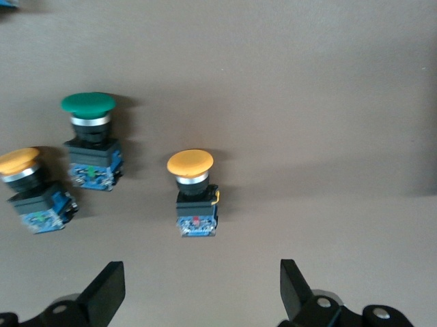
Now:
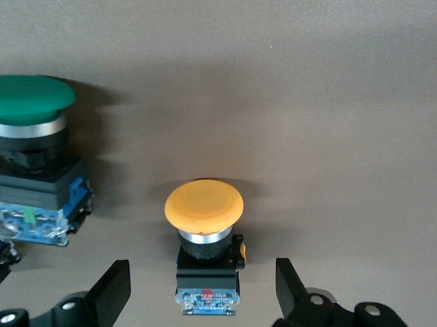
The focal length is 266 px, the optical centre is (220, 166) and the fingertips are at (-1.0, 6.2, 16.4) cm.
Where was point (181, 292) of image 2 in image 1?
[180, 220]
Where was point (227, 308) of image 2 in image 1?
[209, 231]
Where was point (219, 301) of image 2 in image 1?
[204, 225]
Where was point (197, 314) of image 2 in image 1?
[191, 236]
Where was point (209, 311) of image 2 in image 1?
[198, 233]
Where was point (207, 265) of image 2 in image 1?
[194, 200]
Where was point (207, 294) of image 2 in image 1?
[195, 220]
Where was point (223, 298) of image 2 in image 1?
[206, 222]
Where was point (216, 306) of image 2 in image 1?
[202, 229]
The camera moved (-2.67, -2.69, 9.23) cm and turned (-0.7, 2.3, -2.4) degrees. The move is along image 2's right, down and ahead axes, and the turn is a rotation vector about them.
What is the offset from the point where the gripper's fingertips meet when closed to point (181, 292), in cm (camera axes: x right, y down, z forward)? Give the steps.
Same point in image 1: (180, 220)
Lens distortion: small
With the camera's turn undone = (180, 220) rotated by (0.7, -2.3, 2.4) degrees = (167, 215)
Disparity in y = 215 - 292 = -77 px
Pixels from centre = 215 - 166 = 49 px
Depth = (focal length · move down - pixels from centre · move ahead) / disparity = (266 · (-2.69) - 49 · 9.23) / (-77) = (-715.54 - 452.27) / (-77) = -1167.81 / (-77) = 15.2 cm
Right of the camera = (x - centre x) · depth / focal length = (181 - 220) · 15.2 / 266 = -2.2 cm
Down from the camera = (y - centre y) · depth / focal length = (292 - 166) · 15.2 / 266 = 7.2 cm
Offset = (right, down, depth) - fingertips = (-2.2, 7.2, 15.2) - (-1.0, 6.2, 16.4) = (-1.2, 1.0, -1.2) cm
Between the fingers? yes
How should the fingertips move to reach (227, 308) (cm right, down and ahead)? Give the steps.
Same point in image 1: (209, 231)
Lens distortion: small
With the camera's turn undone = (209, 231) rotated by (0.7, -2.3, 2.4) degrees = (196, 227)
Disparity in y = 227 - 308 = -81 px
Pixels from centre = 227 - 166 = 61 px
Depth = (focal length · move down - pixels from centre · move ahead) / disparity = (266 · (-2.69) - 61 · 9.23) / (-81) = (-715.54 - 563.03) / (-81) = -1278.57 / (-81) = 15.8 cm
Right of the camera ≈ 0.4 cm
Down from the camera ≈ 8.6 cm
Offset = (right, down, depth) - fingertips = (0.4, 8.6, 15.8) - (-1.0, 6.2, 16.4) = (1.4, 2.4, -0.6) cm
Between the fingers? no
